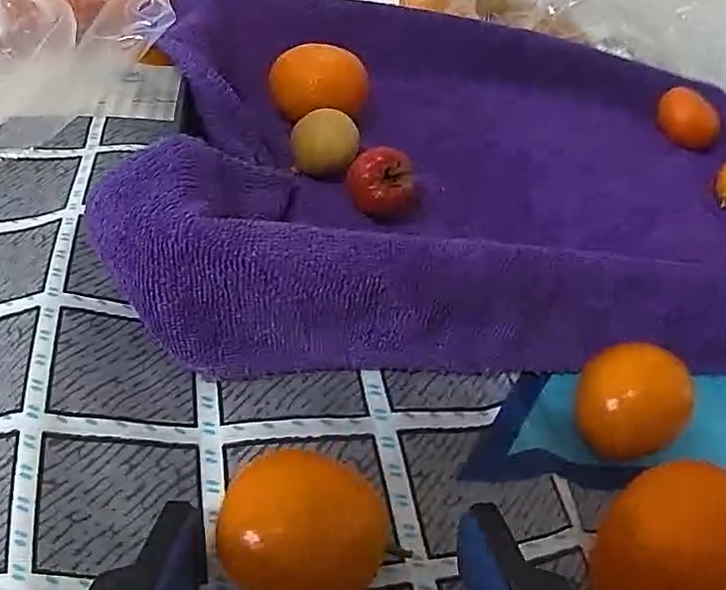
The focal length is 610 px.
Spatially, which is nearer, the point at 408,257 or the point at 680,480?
the point at 680,480

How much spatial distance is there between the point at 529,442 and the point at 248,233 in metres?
0.087

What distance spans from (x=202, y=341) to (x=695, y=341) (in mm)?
146

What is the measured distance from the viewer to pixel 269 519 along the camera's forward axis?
0.325ft

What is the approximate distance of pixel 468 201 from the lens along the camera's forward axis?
0.220 meters

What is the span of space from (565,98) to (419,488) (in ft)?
0.865

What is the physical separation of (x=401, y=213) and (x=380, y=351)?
61 mm

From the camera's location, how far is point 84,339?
14.4 cm

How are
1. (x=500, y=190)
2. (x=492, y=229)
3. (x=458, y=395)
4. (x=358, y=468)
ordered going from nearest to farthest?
(x=358, y=468)
(x=458, y=395)
(x=492, y=229)
(x=500, y=190)

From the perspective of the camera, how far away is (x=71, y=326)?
0.146 meters

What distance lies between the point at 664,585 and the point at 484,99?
0.253m

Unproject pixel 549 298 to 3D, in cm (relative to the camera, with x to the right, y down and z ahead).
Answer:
(4.7, 0.0, 15.1)

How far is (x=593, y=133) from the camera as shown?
0.993ft

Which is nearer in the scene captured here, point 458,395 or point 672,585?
point 672,585

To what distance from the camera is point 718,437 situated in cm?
16.7

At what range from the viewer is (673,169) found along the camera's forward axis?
0.296m

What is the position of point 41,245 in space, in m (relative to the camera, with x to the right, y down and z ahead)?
(-0.095, -0.017, 0.164)

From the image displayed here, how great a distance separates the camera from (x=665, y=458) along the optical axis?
15.7 cm

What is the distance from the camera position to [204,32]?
227 millimetres

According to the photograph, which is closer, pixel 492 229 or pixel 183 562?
pixel 183 562

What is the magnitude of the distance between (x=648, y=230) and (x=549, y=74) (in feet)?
0.413

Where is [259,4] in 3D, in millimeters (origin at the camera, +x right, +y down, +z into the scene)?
(-48, -142, 271)

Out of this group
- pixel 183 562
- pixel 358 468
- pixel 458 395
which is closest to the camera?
pixel 183 562
